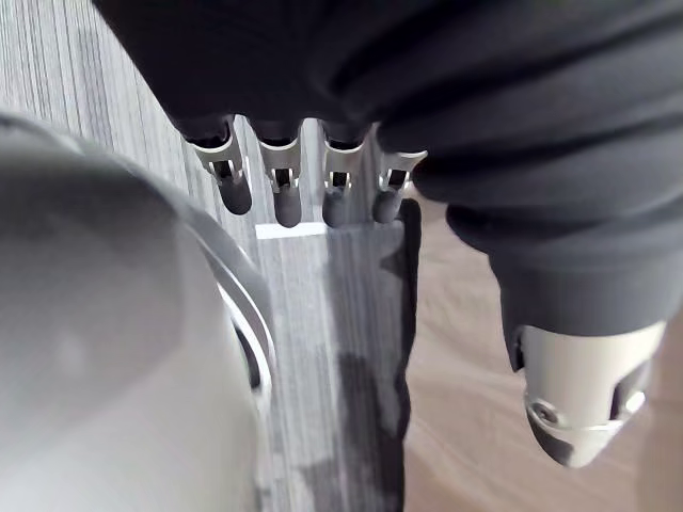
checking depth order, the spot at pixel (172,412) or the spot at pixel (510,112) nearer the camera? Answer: The spot at pixel (510,112) is nearer.
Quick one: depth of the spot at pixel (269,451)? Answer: It's roughly 22.1 in from the lens.
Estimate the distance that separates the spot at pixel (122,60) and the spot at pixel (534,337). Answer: Estimated: 24.5 in.
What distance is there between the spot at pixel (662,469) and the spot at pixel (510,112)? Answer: About 15.3 in apart.
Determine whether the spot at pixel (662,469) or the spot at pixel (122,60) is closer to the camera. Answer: The spot at pixel (662,469) is nearer.
